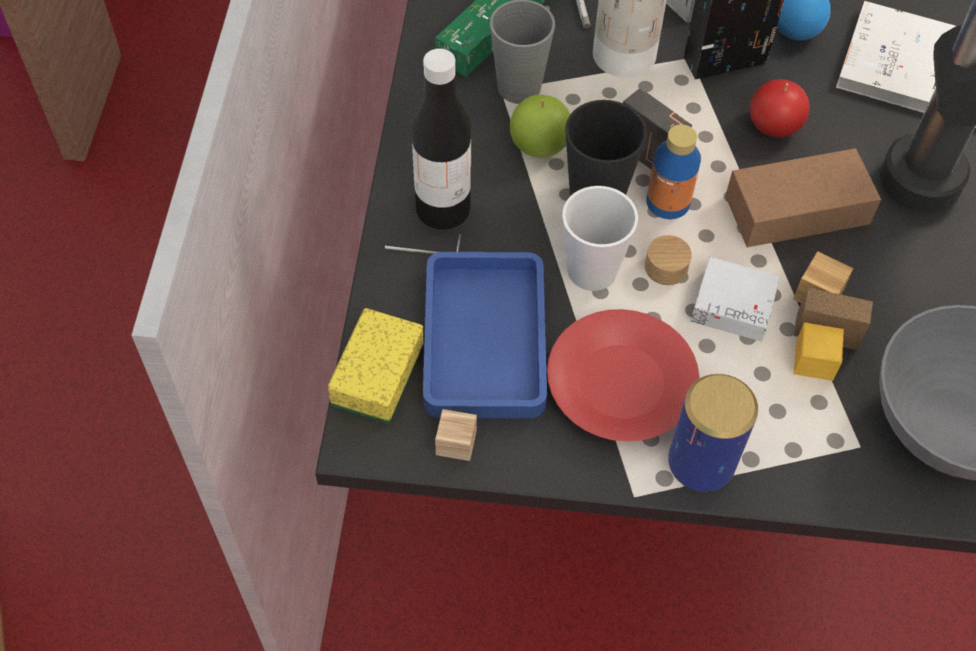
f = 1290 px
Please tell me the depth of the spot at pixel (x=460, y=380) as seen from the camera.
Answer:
It's roughly 131 centimetres from the lens.
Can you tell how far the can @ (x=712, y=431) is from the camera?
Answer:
That's 115 centimetres.
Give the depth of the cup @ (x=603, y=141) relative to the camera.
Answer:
Depth: 140 centimetres.
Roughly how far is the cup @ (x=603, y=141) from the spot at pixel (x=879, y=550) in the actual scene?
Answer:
112 centimetres
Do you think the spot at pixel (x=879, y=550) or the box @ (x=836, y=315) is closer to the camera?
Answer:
The closer one is the box @ (x=836, y=315).
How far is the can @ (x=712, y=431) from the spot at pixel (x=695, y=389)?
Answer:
Roughly 4 centimetres.
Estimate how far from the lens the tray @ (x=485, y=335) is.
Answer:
Depth: 134 centimetres.
